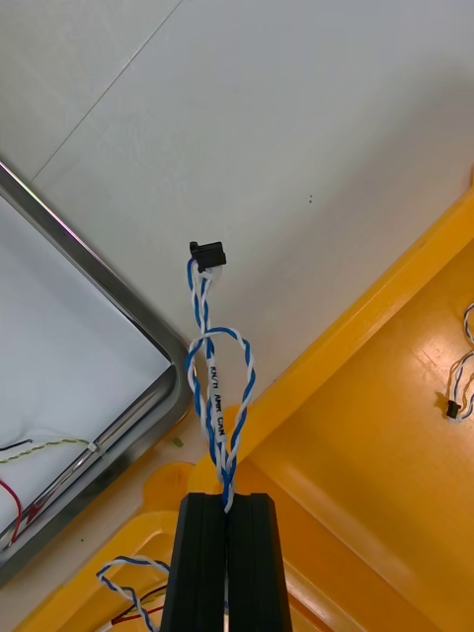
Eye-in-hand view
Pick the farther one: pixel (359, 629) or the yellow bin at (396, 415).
The yellow bin at (396, 415)
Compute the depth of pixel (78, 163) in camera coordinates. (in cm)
25.0 cm
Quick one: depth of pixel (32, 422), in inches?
10.8 in
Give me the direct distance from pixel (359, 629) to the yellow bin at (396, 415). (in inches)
5.1 in
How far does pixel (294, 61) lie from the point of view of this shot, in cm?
23.9 cm
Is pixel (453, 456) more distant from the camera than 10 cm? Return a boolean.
True
